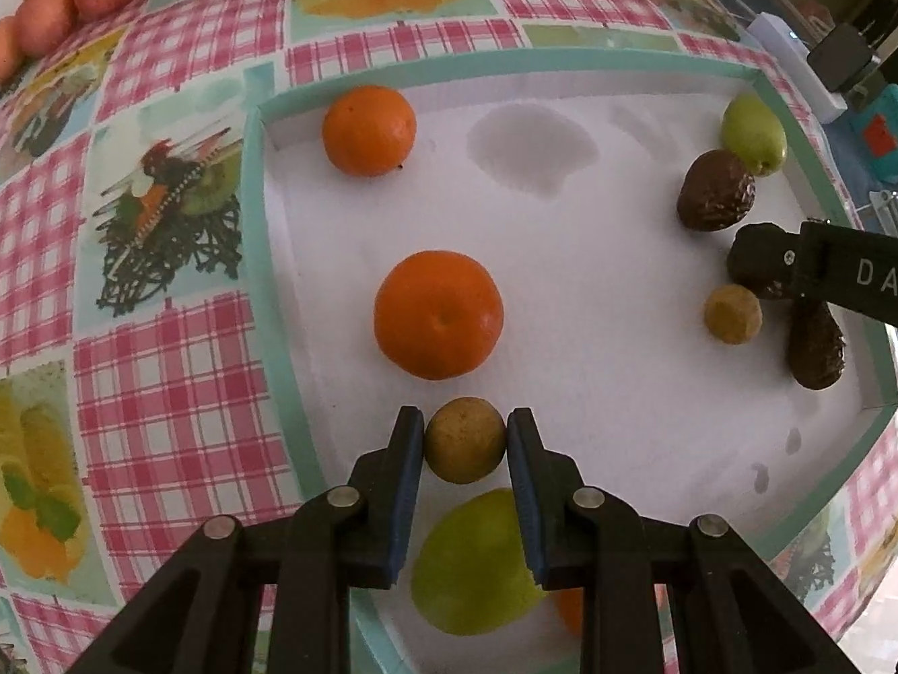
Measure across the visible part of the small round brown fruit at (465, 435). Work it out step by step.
Physical size ≈ 2.6 cm
Opposite edges: (465, 397), (465, 484)
Size in the image = 484 − 397 = 87 px
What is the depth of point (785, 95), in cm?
21.8
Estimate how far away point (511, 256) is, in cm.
15.4
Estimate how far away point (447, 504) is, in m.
0.131
